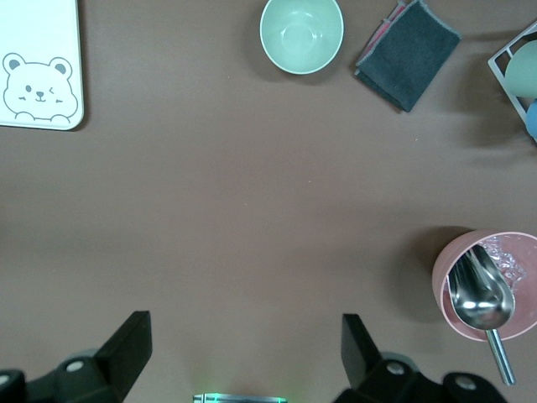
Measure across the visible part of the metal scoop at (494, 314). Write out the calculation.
True span ≈ 7.5 cm
Edge pixels: (475, 328), (514, 301)
Span in pixels = √((514 - 475)² + (328 - 301)²) = 47 px
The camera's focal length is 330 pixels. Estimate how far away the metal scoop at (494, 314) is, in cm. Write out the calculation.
Distance = focal length · true span / span in pixels = 330 · 7.5 / 47 = 52.7 cm
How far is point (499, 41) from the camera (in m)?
0.518
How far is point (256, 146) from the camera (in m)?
0.548
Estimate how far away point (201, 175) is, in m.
0.558
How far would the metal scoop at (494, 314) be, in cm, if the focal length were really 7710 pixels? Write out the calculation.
Distance = focal length · true span / span in pixels = 7710 · 7.5 / 47 = 1230.3 cm
